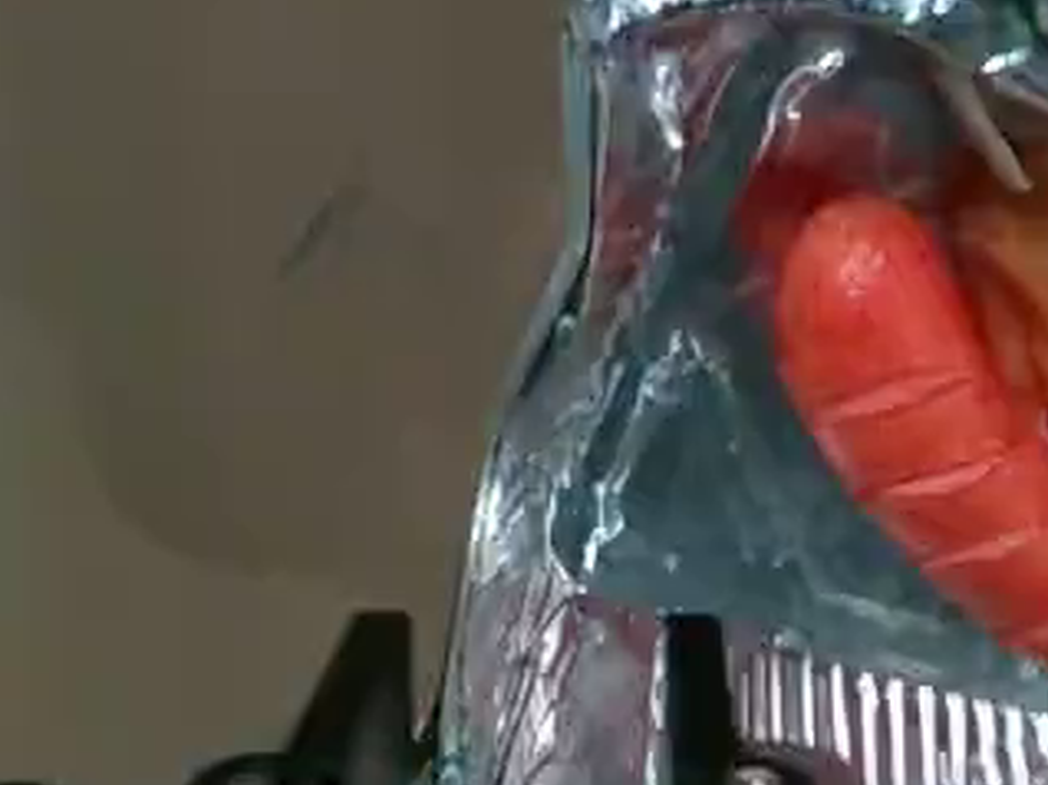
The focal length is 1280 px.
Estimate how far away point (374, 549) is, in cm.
21.9
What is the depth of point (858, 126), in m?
0.162
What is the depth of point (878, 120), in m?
0.162
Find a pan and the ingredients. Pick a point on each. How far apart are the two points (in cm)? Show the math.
Pan: pixel (687, 417), depth ≈ 18.3 cm
Ingredients: pixel (1033, 446), depth ≈ 18.1 cm
Gap in the image plane ≈ 4.9 cm
Depth gap = 18.3 − 18.1 = 0.2 cm
Straight-line distance = √(gap in the image plane² + depth gap²) = √(4.9² + 0.2²) = 4.9 cm
